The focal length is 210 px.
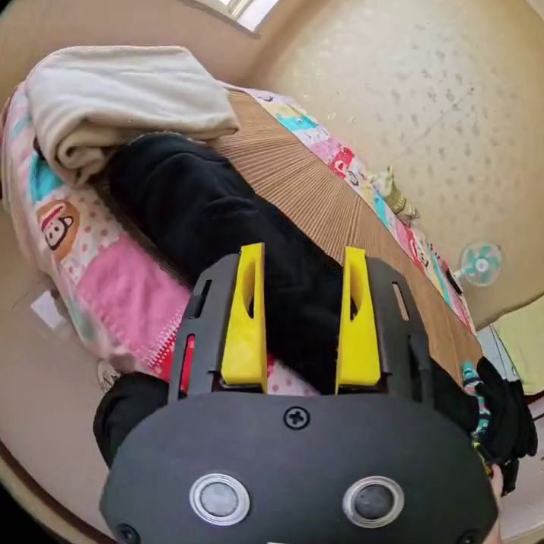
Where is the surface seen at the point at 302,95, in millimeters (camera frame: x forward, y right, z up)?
(1402, 200, 1477)

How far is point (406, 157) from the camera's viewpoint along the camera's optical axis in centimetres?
133.5

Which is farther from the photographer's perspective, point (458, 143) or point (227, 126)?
point (458, 143)

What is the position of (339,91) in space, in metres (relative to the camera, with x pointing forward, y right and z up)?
(1.270, 0.492, 1.448)

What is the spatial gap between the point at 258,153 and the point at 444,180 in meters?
1.658

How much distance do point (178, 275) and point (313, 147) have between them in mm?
1013

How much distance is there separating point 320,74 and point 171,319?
1.989m

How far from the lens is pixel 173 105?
29.4 cm

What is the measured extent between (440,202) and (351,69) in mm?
1361

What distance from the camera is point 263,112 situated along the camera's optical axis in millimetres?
853

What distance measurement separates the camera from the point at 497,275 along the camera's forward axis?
1.103 m

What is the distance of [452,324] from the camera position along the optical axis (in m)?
0.860

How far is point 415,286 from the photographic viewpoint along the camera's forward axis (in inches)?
31.08

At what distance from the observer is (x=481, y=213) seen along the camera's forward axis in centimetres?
123.2

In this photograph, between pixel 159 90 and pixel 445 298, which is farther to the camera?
pixel 445 298

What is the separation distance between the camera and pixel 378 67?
1020 millimetres

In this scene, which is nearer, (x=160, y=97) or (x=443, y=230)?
(x=160, y=97)

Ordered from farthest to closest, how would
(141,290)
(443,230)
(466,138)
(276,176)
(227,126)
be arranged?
(443,230) → (466,138) → (276,176) → (227,126) → (141,290)

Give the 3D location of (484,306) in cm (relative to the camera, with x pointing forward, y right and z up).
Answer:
(161.1, 233.5, -47.4)

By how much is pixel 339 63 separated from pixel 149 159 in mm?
1876

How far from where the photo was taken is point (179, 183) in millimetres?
240

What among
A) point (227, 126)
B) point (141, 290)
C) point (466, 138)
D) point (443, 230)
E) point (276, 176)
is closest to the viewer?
point (141, 290)

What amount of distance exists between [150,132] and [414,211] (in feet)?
5.766
